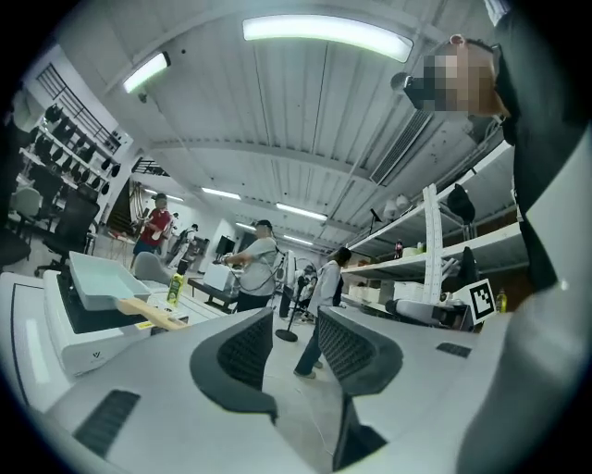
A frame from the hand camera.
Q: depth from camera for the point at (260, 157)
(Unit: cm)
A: Depth: 230.7 centimeters.
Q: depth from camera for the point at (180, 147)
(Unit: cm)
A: Depth: 209.5 centimeters.
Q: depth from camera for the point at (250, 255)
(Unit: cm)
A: Depth: 146.7 centimeters.
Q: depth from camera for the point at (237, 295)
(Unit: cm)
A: Depth: 152.5 centimeters.
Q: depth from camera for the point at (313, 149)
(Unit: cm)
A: Depth: 188.4 centimeters.
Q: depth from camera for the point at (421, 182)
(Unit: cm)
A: Depth: 142.3 centimeters.
